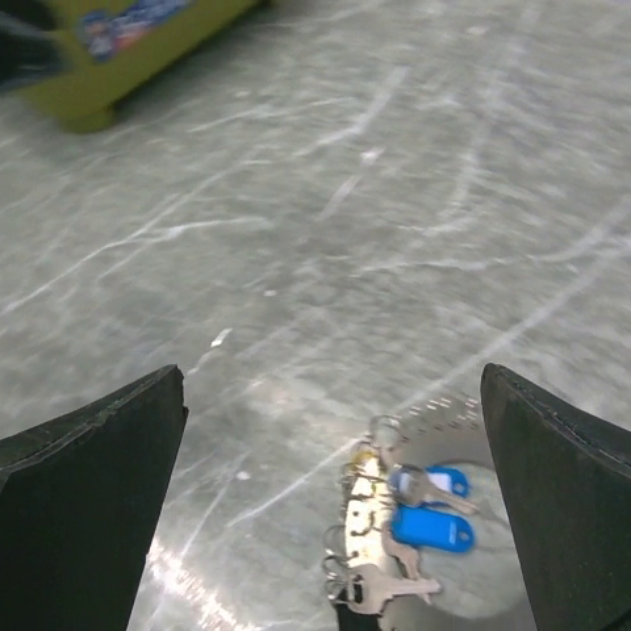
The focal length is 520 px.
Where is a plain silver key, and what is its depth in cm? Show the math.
Pixel: (379, 588)
Edge pixels: (349, 589), (439, 589)
Size in pixels = 439 − 349 = 90 px
Physical size ≈ 5.2 cm
Depth = focal length × physical size ÷ size in pixels = 520 × 5.2 ÷ 90 = 30.0 cm
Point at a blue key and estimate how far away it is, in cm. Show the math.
Pixel: (416, 526)
Edge pixels: (392, 522), (474, 536)
Size in pixels = √((474 − 392)² + (536 − 522)²) = 83 px
Physical size ≈ 4.8 cm
Depth = focal length × physical size ÷ size in pixels = 520 × 4.8 ÷ 83 = 30.1 cm
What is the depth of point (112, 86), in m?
0.527
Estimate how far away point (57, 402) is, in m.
0.400
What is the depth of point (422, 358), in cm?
36.6
